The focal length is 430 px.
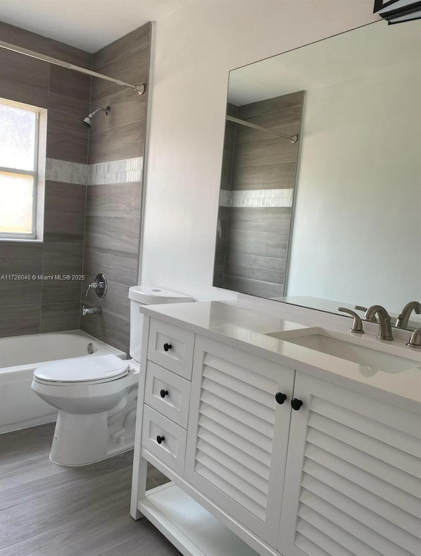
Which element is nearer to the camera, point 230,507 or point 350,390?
point 350,390

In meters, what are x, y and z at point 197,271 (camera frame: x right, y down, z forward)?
(-0.07, -0.03, 2.29)

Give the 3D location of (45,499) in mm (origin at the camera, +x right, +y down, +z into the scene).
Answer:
(-706, 947, 1838)

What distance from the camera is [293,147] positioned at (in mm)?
1795

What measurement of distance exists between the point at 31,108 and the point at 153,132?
41.2 inches

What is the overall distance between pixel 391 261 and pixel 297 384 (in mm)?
615

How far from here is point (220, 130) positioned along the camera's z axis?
2.13 m

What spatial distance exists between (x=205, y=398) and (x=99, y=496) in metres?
0.88

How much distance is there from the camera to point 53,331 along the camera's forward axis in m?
3.24

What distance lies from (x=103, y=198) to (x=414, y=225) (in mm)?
2237

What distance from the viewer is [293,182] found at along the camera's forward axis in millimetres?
1792

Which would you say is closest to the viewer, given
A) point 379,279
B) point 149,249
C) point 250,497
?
point 250,497

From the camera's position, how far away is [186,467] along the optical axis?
1475 mm

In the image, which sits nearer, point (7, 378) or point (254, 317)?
point (254, 317)

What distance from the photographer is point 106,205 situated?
3039 mm

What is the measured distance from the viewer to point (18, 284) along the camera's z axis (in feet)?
9.91

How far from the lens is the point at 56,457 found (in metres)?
2.13

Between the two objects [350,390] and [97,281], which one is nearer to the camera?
[350,390]

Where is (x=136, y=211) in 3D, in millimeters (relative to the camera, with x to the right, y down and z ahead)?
(-469, -424, 2732)

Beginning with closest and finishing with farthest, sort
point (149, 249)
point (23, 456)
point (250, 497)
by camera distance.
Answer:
point (250, 497) → point (23, 456) → point (149, 249)

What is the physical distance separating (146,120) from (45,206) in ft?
3.28

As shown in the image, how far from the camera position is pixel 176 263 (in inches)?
95.7

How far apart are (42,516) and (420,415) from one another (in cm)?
155
